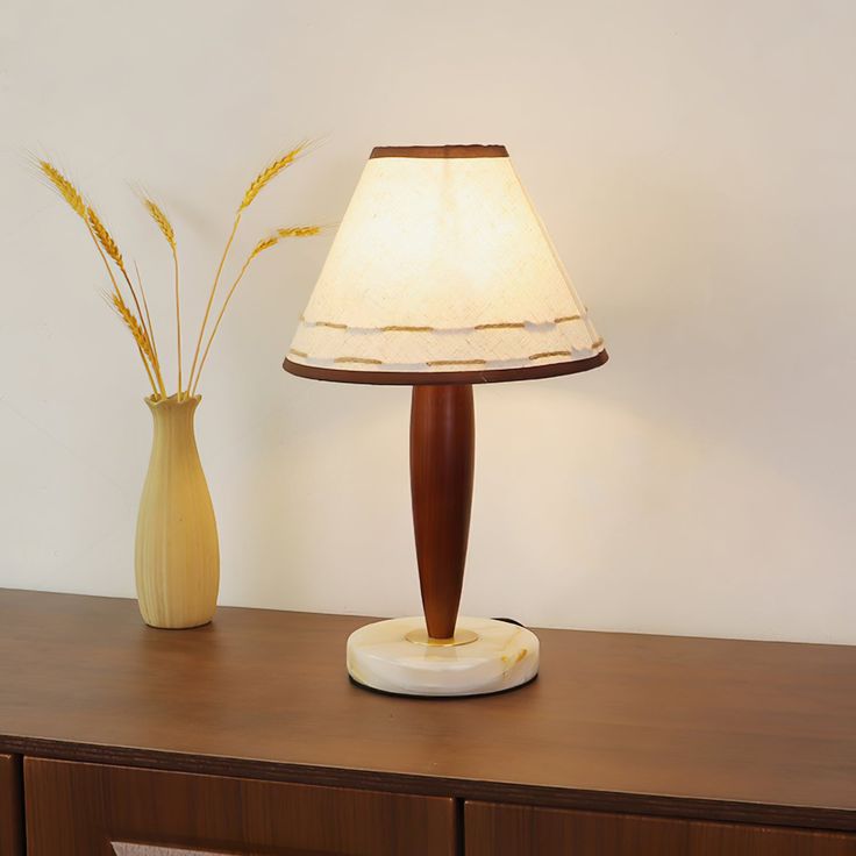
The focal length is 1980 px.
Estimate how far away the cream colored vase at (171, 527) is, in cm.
167.8
